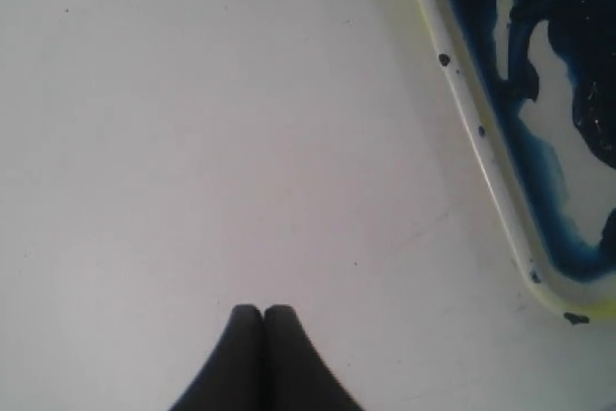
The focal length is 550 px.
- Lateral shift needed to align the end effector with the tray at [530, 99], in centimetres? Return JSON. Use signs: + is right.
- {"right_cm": 11.9}
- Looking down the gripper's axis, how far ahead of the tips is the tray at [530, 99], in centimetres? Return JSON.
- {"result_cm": 14.5}
